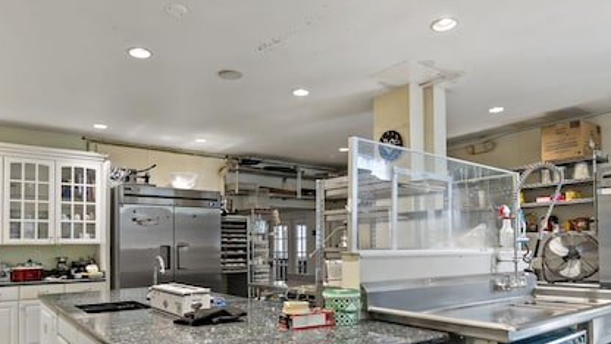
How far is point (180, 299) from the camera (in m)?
2.44
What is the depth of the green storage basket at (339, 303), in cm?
204.9
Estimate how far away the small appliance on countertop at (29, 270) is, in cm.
481.6
